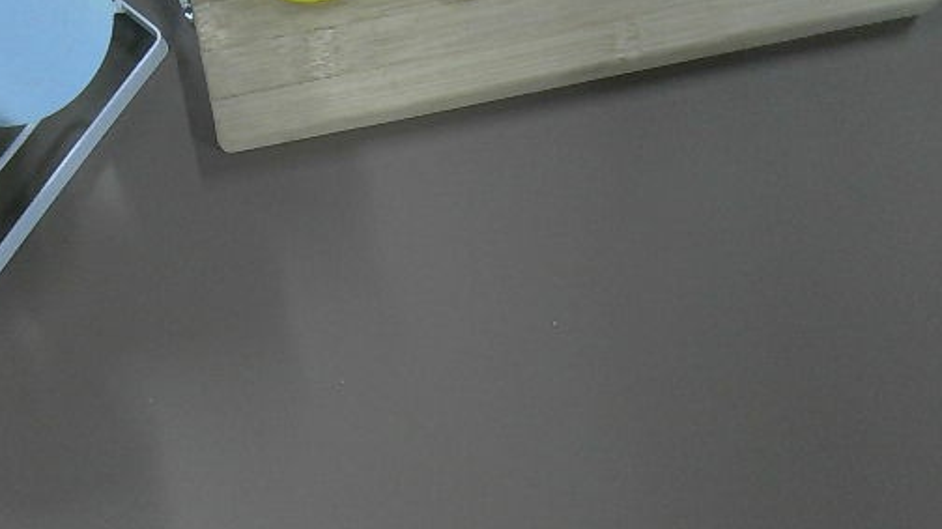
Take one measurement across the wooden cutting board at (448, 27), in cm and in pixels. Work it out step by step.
Physical size ~ 29.3 cm
Edge pixels: (197, 27), (845, 27)
Size in the image = 845 - 197 = 648 px
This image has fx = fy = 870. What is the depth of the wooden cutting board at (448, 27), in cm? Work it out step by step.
Distance = focal length * physical size / size in the image = 870 * 29.3 / 648 = 39.3 cm
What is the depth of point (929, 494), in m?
0.39
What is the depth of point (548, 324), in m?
0.40
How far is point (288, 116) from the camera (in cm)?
38.8
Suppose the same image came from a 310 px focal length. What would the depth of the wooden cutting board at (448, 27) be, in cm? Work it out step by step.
Distance = focal length * physical size / size in the image = 310 * 29.3 / 648 = 14.0 cm
